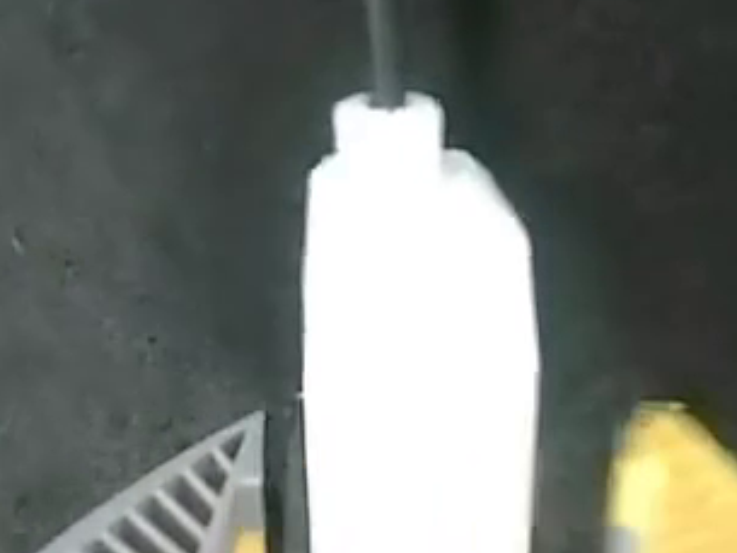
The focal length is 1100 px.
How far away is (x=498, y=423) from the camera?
103mm

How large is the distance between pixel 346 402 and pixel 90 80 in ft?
0.149

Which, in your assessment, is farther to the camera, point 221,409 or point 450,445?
point 221,409

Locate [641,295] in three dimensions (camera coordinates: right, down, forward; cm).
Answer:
(3.1, 0.2, 12.7)

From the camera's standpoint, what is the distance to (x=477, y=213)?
103mm

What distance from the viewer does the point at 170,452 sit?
0.133 m

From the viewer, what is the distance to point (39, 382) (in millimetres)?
130

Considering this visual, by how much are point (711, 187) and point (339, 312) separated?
0.156 ft

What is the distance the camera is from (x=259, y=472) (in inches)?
4.44

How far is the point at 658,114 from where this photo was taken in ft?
0.392

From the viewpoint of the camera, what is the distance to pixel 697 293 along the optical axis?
127mm

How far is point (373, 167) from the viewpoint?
0.102 m

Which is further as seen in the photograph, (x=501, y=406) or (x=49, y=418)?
(x=49, y=418)

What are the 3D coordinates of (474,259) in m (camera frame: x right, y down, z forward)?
(0.010, -0.002, 0.102)

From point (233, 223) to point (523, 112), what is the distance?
0.034 metres

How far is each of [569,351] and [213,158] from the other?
47 mm

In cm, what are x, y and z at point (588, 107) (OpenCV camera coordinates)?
(2.4, -1.8, 11.9)

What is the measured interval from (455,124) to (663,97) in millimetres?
22

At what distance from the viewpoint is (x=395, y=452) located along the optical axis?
0.337ft

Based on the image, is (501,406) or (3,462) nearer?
(501,406)

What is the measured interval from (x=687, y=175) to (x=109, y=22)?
6.4 centimetres
